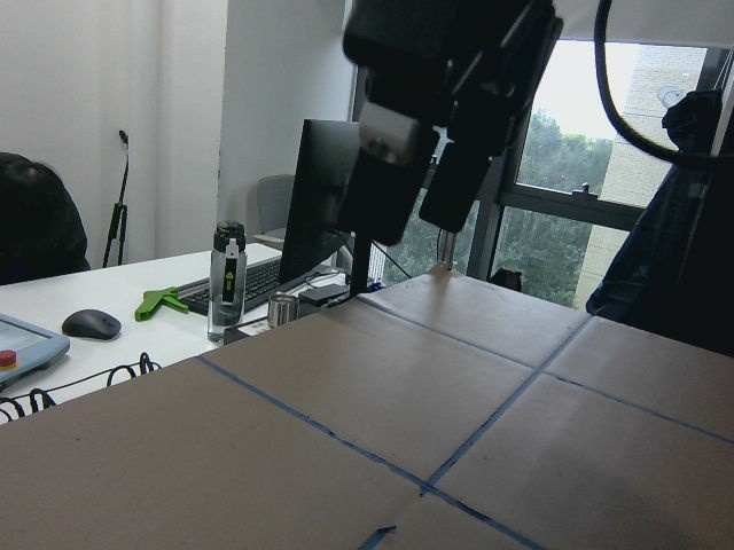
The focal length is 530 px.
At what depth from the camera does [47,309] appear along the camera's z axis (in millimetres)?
1091

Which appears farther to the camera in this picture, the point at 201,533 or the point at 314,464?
the point at 314,464

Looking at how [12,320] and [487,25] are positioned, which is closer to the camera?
[487,25]

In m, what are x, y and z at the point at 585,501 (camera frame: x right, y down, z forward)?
(0.241, 0.248, 0.590)

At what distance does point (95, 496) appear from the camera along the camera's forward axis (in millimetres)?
502

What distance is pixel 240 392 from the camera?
2.327 feet

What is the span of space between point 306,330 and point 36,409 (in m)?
0.413

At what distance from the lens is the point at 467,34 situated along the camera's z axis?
0.619 feet

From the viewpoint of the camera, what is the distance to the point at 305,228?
3.478 ft

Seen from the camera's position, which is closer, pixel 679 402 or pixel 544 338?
pixel 679 402

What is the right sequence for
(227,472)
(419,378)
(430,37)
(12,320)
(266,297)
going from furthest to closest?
(266,297) > (12,320) > (419,378) > (227,472) > (430,37)

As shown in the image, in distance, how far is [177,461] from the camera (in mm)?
565

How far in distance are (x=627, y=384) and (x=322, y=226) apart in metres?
0.665

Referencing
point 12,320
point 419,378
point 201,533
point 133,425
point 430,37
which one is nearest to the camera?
point 430,37

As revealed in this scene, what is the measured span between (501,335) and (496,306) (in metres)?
0.170

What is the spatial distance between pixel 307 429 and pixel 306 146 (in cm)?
53.2

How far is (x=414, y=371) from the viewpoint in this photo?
2.736ft

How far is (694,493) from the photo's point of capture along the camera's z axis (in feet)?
2.069

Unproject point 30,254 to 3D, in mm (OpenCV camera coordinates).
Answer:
(-827, -57, 1305)

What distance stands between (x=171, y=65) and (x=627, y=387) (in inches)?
87.93

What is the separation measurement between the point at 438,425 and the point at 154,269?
3.243 feet

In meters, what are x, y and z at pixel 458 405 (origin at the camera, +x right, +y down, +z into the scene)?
(0.128, 0.180, 0.755)

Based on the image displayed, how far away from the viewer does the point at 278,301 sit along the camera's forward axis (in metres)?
0.997
